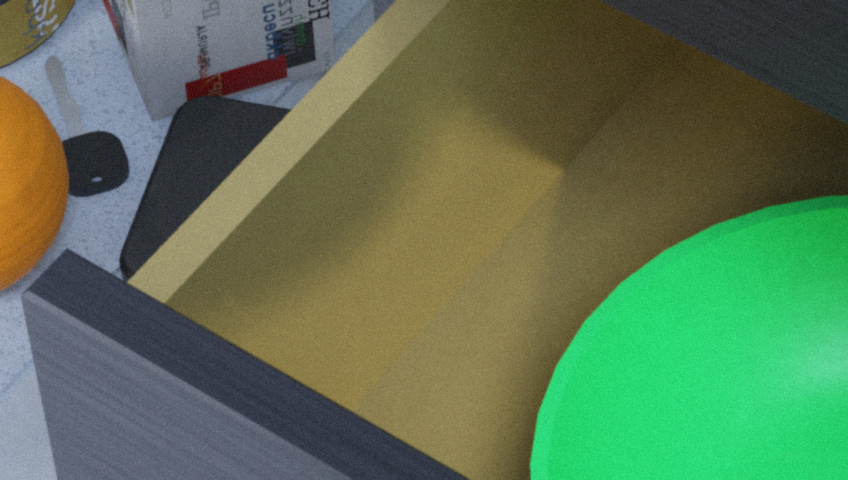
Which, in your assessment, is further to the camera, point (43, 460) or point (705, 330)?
point (43, 460)

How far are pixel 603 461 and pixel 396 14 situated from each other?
0.303 ft

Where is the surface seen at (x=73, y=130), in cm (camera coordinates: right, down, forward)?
(-10.4, -3.2, 105.0)

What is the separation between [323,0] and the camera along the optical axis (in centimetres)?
103.9

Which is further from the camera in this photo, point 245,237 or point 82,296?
point 245,237

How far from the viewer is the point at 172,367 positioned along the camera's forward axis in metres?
0.567

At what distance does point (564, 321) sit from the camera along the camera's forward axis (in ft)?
2.303

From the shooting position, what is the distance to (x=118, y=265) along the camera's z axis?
1021 millimetres

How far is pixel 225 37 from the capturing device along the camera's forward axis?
40.80 inches

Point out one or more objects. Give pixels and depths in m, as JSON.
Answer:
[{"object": "key", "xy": [86, 146], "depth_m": 1.045}]

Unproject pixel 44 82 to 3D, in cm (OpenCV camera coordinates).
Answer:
(-11.4, -4.7, 106.5)

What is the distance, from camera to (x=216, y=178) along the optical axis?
1.029m

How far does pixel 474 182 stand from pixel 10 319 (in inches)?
13.65

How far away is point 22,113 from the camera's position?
98.6cm

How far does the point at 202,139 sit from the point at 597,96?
0.331 m

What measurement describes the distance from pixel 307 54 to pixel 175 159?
0.053m

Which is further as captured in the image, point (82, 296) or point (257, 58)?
point (257, 58)

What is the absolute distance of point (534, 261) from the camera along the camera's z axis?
711 mm
